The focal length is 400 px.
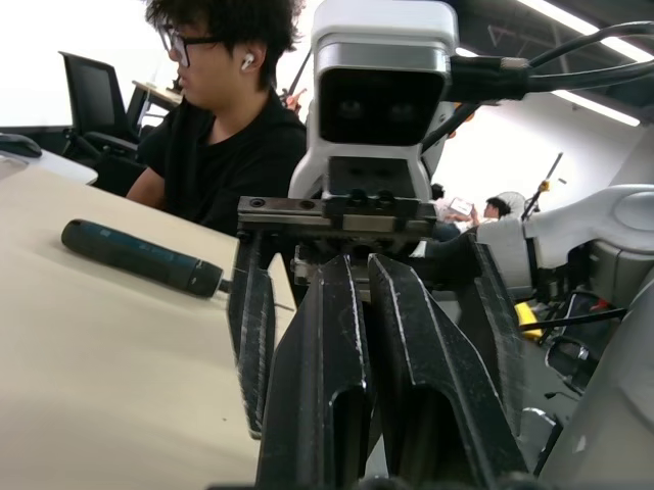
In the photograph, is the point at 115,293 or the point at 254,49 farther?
the point at 254,49

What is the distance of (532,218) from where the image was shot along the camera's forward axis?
0.994 feet

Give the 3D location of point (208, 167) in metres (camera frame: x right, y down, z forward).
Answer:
(-0.254, -0.161, 0.865)

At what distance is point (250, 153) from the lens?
2.759 feet

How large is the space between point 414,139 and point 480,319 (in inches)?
2.67

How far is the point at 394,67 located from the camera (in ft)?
0.385

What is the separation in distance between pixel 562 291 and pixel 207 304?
0.354 meters

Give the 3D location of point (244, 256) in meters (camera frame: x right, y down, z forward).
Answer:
(-0.029, 0.005, 0.141)

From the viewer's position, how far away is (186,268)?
0.462m

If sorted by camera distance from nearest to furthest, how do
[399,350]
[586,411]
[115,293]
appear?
[399,350], [586,411], [115,293]

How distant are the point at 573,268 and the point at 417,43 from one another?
0.774 ft

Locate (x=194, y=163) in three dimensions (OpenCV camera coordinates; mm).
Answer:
(-287, -171, 871)

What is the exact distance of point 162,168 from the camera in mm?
902

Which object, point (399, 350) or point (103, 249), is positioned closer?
point (399, 350)

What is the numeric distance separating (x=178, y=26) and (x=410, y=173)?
0.729 meters

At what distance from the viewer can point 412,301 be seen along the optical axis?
0.236ft

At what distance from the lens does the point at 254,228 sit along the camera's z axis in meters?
0.147

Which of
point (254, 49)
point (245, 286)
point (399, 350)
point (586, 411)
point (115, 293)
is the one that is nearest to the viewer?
point (399, 350)

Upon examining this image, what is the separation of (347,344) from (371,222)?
0.271ft

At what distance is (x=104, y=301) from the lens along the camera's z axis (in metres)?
0.386

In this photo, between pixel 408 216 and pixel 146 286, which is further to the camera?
pixel 146 286

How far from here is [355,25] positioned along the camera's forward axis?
119 mm

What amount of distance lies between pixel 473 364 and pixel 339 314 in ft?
0.074
